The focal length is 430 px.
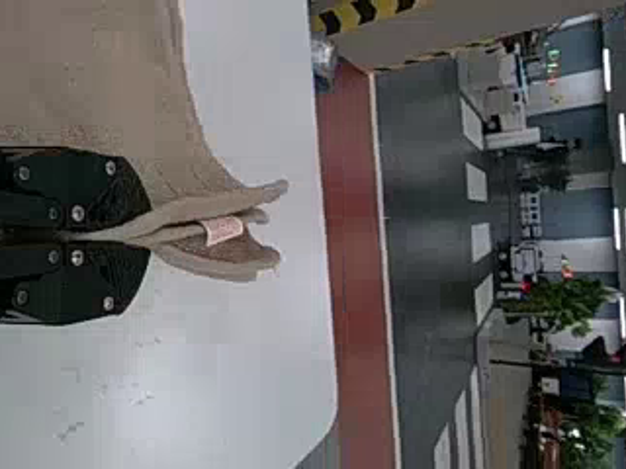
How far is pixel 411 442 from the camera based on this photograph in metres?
3.425

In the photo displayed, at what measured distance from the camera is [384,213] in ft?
10.443

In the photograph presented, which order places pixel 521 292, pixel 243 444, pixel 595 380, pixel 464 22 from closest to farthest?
pixel 243 444 → pixel 464 22 → pixel 521 292 → pixel 595 380

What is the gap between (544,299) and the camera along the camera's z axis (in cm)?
785.1

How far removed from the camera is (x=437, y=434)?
4.056m

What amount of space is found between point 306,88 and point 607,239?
13402 millimetres

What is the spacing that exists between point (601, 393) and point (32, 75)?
43.318 feet

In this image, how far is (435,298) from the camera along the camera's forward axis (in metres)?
4.258

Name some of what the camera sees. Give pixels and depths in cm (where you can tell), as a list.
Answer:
- small white tag (223, 229)
- towel (87, 88): 24.0 cm

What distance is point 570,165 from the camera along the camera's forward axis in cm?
1153.5

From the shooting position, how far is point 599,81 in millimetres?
10881

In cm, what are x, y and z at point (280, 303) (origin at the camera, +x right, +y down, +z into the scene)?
(-3.2, 6.8, 41.3)

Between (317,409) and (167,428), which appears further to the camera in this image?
(317,409)

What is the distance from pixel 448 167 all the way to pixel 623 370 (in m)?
3.119

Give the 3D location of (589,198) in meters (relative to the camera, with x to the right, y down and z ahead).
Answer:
(7.351, -0.965, 11.561)

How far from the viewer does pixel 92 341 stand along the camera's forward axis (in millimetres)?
242

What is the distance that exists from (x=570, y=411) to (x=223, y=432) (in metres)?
12.732

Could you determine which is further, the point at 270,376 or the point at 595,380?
the point at 595,380
